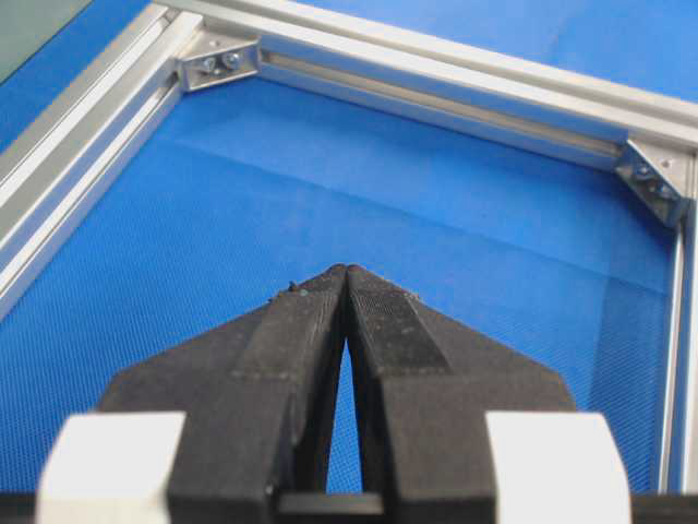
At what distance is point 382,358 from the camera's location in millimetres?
88

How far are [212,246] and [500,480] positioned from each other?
226 mm

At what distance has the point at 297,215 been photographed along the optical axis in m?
0.290

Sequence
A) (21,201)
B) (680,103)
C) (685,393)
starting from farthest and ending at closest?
(680,103), (21,201), (685,393)

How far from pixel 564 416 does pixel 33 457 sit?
7.86 inches

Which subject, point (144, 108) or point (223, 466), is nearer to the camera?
point (223, 466)

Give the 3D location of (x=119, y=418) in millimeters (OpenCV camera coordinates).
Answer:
(-22, 16, 70)

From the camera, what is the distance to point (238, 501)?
61 millimetres

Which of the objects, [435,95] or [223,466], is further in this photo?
[435,95]

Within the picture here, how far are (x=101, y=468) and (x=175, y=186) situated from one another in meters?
0.242

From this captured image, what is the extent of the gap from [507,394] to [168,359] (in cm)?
4.0

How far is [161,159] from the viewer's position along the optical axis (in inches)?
12.07

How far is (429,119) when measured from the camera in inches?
12.72

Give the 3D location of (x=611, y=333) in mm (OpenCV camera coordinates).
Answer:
(103, 29, 261)

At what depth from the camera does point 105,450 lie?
0.219 feet

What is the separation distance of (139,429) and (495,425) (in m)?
0.036

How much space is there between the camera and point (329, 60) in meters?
0.320

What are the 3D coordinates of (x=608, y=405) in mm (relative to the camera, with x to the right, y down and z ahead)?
(95, 52, 242)

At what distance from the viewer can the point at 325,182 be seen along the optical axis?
0.993 feet

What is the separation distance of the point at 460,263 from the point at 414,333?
0.184 metres

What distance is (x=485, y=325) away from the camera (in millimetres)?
261

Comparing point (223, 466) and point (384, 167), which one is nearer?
point (223, 466)

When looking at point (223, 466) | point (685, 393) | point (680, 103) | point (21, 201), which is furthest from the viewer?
point (680, 103)
